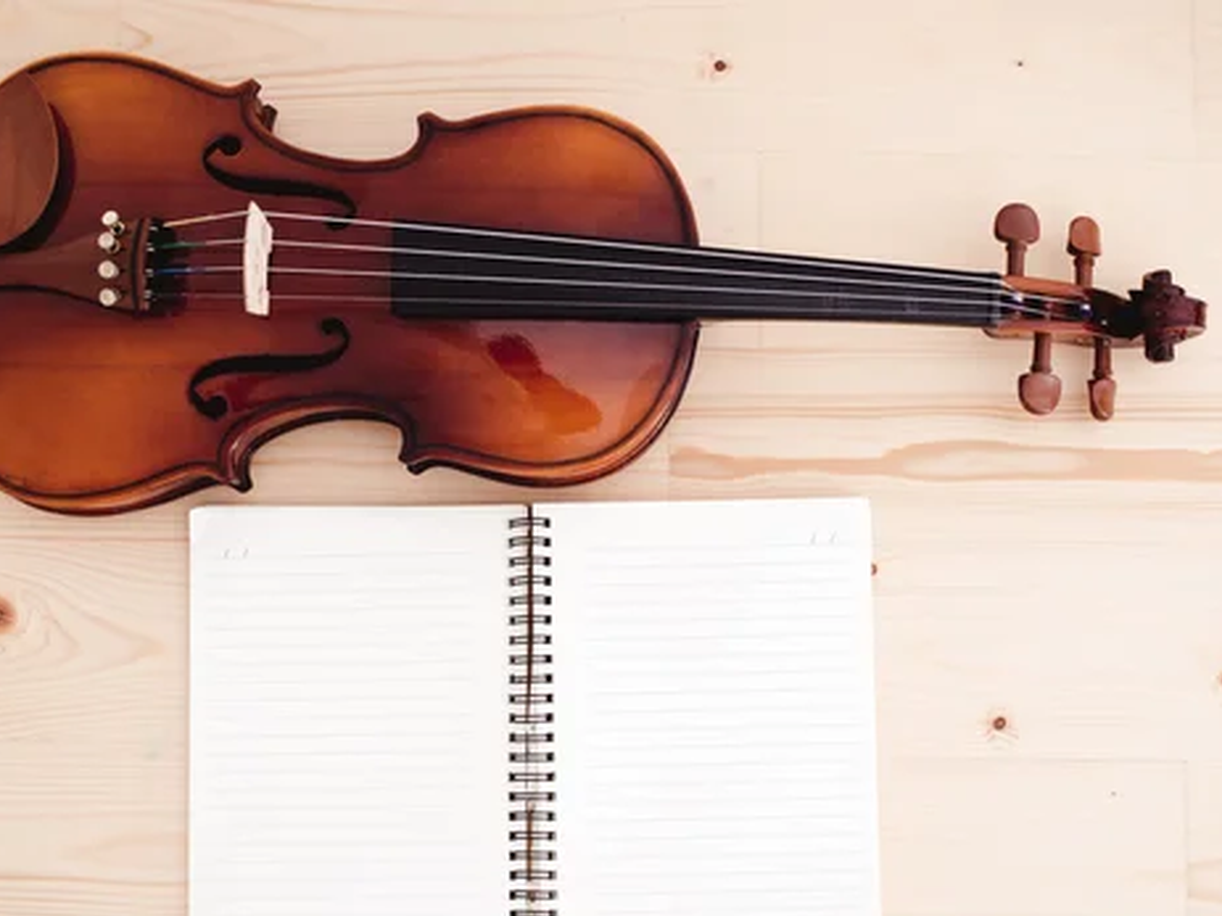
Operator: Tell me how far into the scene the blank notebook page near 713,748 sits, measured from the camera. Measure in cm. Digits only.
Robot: 87.1
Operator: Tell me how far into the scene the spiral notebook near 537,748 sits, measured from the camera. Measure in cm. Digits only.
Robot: 86.7
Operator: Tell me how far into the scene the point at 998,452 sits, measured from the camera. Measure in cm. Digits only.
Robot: 88.1
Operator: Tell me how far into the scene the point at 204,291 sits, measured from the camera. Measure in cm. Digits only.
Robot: 80.0
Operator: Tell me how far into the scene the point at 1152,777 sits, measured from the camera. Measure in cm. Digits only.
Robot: 87.8
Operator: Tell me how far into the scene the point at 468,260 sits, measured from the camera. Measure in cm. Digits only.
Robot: 79.6
